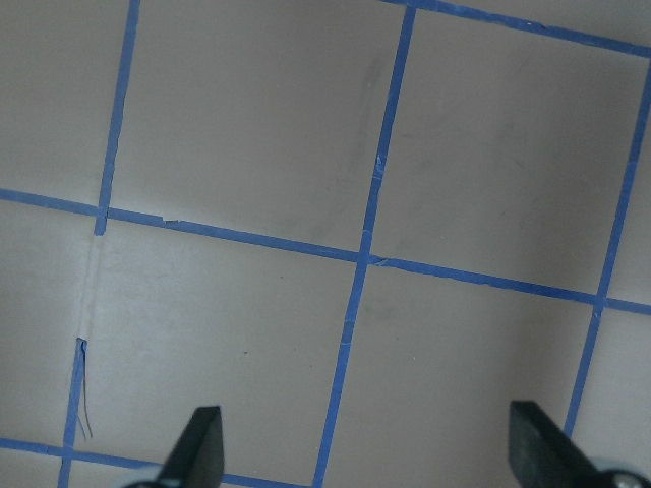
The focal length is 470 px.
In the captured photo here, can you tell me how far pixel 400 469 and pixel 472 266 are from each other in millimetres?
215

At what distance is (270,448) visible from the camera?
1.519 feet

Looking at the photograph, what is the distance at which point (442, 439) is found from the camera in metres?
0.469

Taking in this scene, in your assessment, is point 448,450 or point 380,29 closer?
point 380,29

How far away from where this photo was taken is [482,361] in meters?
0.463

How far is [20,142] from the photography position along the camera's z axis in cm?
42.5

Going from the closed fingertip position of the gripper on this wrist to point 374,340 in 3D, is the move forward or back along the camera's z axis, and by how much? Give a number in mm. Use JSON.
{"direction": "forward", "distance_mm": 297}

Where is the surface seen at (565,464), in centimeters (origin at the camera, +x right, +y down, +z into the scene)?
(5.5, 5.3, 11.1)

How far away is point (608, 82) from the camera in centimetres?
44.1

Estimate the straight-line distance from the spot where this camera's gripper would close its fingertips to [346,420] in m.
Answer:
0.325

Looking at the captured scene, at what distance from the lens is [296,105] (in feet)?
1.416

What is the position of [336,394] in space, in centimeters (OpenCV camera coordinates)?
(0.5, 15.1, 46.0)

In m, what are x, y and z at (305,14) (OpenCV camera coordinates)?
(-0.023, -0.204, 0.424)

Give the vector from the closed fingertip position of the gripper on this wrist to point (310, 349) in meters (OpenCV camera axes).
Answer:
(-0.031, 0.045, 0.295)

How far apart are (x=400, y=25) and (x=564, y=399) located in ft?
1.299

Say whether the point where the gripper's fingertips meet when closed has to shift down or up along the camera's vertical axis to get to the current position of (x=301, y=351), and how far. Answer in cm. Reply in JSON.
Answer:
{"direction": "down", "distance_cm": 4.7}

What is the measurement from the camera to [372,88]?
433 mm

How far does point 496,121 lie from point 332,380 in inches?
11.54

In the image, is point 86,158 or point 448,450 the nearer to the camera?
point 86,158

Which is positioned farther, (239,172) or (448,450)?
(448,450)

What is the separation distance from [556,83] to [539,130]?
4.6 cm

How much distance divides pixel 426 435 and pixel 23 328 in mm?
402

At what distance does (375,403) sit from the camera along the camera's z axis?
463mm

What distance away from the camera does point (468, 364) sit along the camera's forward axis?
46.3 centimetres

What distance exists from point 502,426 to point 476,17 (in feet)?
1.296
